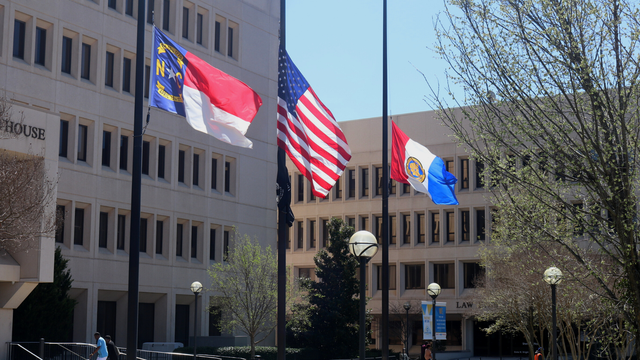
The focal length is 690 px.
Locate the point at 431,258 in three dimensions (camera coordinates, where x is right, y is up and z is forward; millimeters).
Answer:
(9121, -6448, 56688)

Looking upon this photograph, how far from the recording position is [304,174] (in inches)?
545

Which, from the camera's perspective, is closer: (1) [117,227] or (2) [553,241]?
(2) [553,241]

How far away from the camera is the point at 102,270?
33438 millimetres

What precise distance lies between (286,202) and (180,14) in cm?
2826

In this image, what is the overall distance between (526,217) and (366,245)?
3460 mm

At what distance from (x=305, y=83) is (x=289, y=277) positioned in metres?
23.7

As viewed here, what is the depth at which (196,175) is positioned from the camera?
39.8m

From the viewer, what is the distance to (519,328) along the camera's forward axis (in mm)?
35875

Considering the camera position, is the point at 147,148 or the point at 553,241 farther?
the point at 147,148

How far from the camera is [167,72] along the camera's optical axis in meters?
13.1

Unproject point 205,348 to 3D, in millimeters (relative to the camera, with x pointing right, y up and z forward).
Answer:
(-5748, -8451, 34688)

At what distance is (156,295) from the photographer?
36875 millimetres

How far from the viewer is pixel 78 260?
32.4m

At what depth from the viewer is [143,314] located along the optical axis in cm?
3662

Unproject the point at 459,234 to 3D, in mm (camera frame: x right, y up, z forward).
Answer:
(11195, -4411, 55750)

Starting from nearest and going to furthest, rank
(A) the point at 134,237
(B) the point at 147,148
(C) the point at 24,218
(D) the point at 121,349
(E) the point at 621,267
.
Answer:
(A) the point at 134,237 → (E) the point at 621,267 → (C) the point at 24,218 → (D) the point at 121,349 → (B) the point at 147,148

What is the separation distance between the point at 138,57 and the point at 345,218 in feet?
161

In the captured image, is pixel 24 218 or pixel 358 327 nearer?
pixel 24 218

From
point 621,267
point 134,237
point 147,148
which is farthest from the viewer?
point 147,148

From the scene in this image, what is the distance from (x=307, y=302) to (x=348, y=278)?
9.12 feet

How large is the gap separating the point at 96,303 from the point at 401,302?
29641 millimetres

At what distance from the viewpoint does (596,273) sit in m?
11.4
